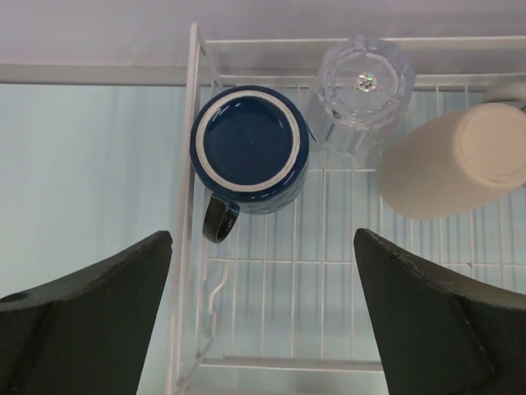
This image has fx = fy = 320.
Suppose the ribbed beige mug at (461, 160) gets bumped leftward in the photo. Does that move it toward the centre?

Yes.

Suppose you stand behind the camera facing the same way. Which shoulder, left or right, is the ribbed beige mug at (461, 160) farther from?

Left.

